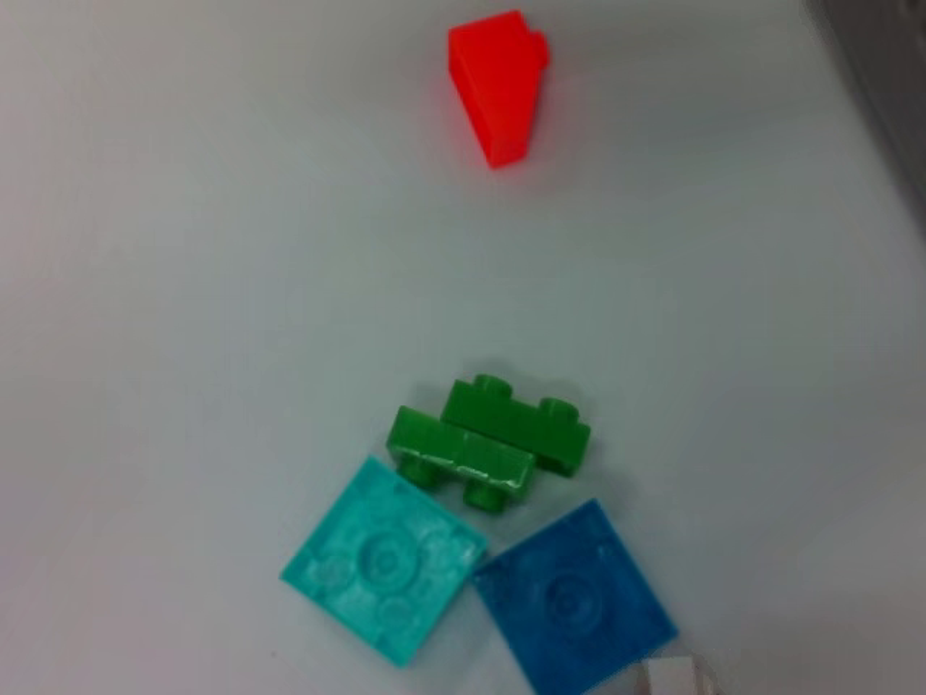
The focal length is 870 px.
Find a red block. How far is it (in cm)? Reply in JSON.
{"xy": [499, 57], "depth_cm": 20.8}
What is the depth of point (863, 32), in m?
0.20
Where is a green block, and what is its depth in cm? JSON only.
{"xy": [547, 430], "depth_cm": 18.5}
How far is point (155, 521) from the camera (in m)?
0.19
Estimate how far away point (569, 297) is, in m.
0.21
